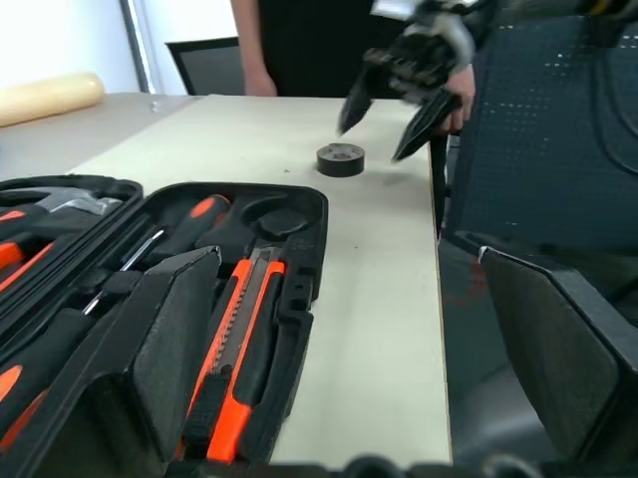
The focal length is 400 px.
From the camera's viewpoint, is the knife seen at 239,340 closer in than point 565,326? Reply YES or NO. NO
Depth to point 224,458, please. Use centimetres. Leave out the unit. 13.5
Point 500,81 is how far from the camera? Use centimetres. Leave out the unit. 100.2
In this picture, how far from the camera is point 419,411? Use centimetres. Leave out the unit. 16.8
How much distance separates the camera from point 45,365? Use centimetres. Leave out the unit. 16.9
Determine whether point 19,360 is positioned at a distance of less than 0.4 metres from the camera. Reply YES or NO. YES
